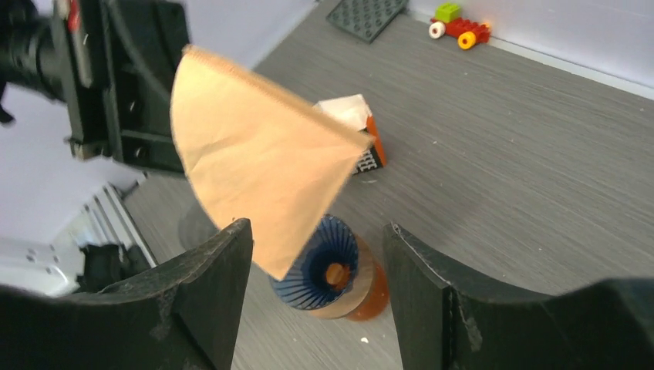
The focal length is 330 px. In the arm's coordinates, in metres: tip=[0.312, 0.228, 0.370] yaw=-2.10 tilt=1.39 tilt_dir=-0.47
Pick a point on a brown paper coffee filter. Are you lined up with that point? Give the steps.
Brown paper coffee filter: at (268, 153)
Where the gripper would land if lowered straight down: (404, 325)
Error right in the image ≈ -0.032 m
Error up in the image ≈ 0.054 m
Image right, in the arm's axes = (cos(yaw), sin(yaw)) = (cos(-2.10), sin(-2.10)) = (-0.505, -0.863)
Image up, in the arm's axes = (-sin(yaw), cos(yaw)) = (0.863, -0.505)
Move = error right · image right + error up · image up = -0.032 · (-0.505, -0.863) + 0.054 · (0.863, -0.505) = (0.063, 0.000) m
New position = tip + move = (0.312, 0.228) + (0.063, 0.000) = (0.375, 0.228) m
Distance to move = √(0.063² + 0.000²) = 0.063 m
Lined up (within 0.02 m)? 0.063 ≥ 0.02, so no
